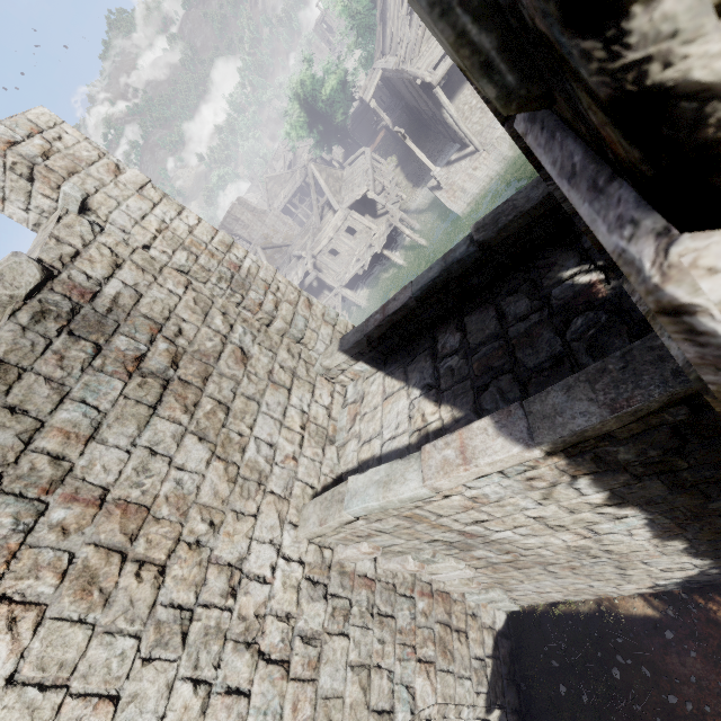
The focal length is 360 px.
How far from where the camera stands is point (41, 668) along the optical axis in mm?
3285

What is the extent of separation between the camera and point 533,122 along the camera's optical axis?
752mm

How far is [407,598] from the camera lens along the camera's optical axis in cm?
631

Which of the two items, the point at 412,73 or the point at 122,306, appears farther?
the point at 412,73

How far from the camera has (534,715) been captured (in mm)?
6699

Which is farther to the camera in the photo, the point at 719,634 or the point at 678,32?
the point at 719,634

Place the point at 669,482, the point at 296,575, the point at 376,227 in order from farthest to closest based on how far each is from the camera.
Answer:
the point at 376,227 → the point at 296,575 → the point at 669,482

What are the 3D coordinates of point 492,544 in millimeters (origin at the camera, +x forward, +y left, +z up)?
(4930, -1810, -2519)

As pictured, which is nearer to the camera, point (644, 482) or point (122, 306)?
point (644, 482)

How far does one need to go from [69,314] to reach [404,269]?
78.1ft

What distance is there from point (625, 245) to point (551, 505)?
4.16 m

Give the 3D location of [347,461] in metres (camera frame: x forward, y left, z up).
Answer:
(6.31, 0.23, -1.77)

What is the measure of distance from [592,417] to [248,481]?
4.59 m

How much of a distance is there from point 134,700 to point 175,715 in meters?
0.47

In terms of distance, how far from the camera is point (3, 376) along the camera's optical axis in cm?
405

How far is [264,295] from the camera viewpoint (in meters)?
7.04

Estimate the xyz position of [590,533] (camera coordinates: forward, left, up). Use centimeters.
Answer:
(438, -280, -210)

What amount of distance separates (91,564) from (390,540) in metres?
3.53

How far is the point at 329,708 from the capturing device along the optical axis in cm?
473

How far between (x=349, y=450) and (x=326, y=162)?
5551 cm

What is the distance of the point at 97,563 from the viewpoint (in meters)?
3.88

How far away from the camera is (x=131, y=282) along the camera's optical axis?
5.59 meters

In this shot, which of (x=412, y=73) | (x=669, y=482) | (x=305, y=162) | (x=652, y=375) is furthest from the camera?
(x=305, y=162)
